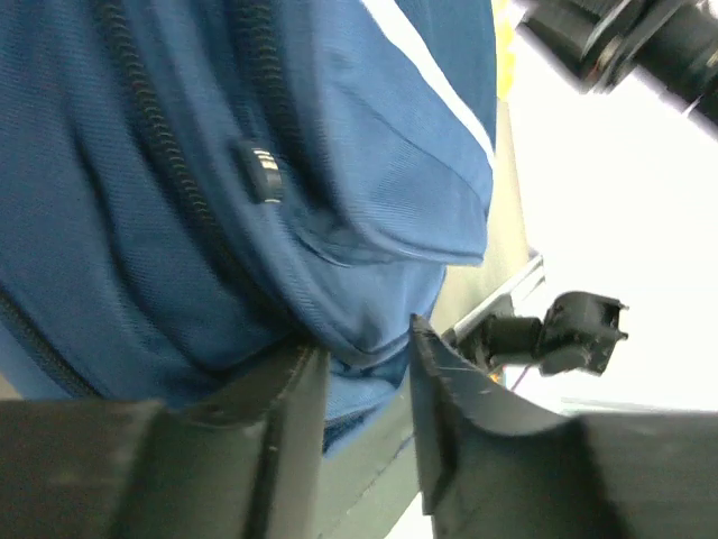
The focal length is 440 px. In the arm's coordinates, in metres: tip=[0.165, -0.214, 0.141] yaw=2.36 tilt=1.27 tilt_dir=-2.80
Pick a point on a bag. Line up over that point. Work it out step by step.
Bag: at (236, 174)
Where the gripper would land: (367, 326)
Gap right in the picture: about -0.063 m
Gap up in the picture: about 0.032 m
Picture right, in the arm's axes = (cos(yaw), sin(yaw)) = (cos(2.36), sin(2.36)) = (-0.710, 0.704)
Picture up, in the arm's axes = (-sin(yaw), cos(yaw)) = (-0.704, -0.710)
Move = gap right * picture right + gap up * picture up = -0.063 * (-0.710, 0.704) + 0.032 * (-0.704, -0.710) = (0.022, -0.067) m
Goal = tip + move = (0.165, -0.214) + (0.022, -0.067) = (0.187, -0.281) m
Length of the move = sqrt(0.022^2 + (-0.067)^2) = 0.071 m
Lined up already (within 0.02 m)? 0.071 >= 0.02, so no
